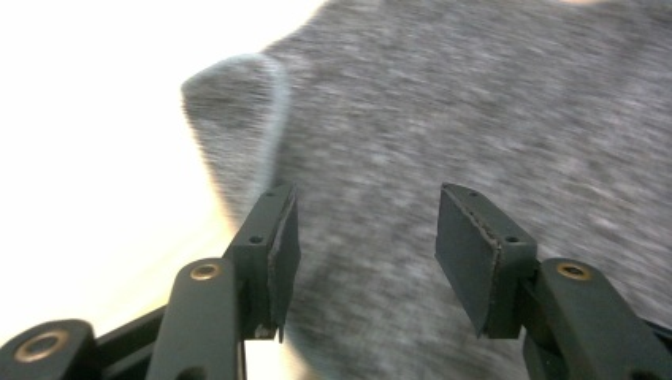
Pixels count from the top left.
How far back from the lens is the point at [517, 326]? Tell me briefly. The range from the camera to the point at [517, 326] is 7.4 cm.
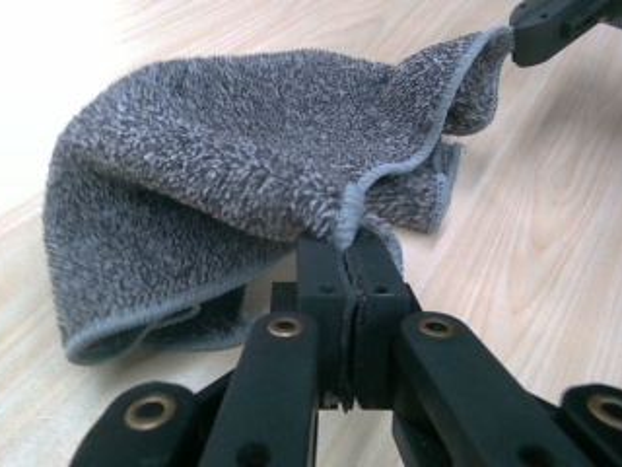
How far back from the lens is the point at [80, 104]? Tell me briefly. The range from the camera to the point at [80, 104] is 22.8 cm.
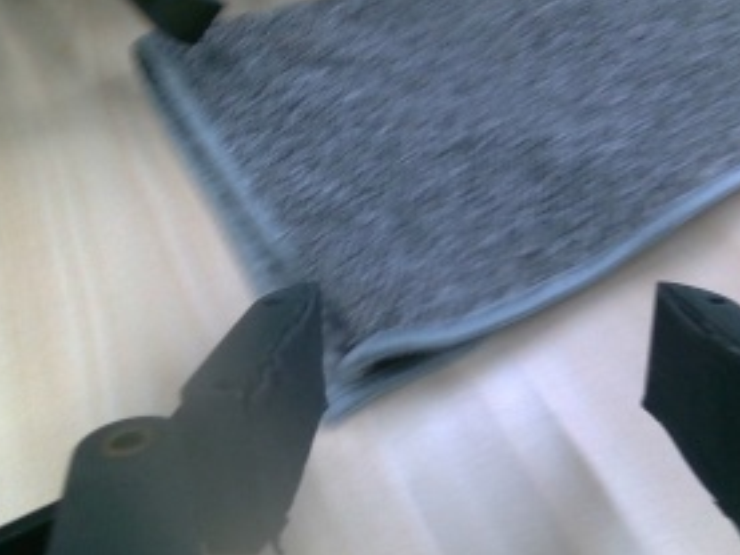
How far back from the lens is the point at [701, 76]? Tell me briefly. The range from the camera to the point at [701, 76] is 18.9 cm.
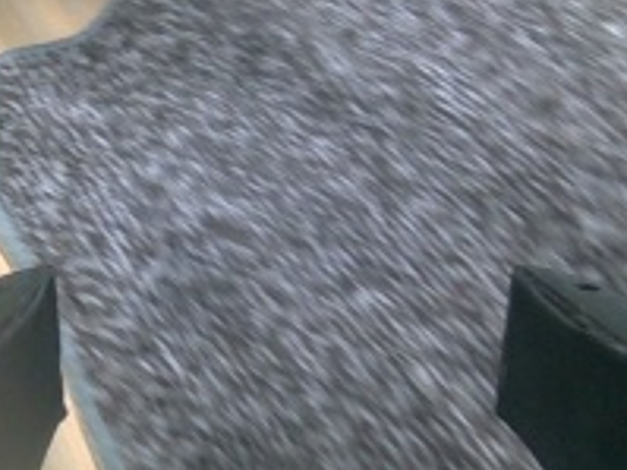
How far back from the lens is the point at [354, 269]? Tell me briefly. The range from the camera to the point at [354, 269] is 15.5 cm.
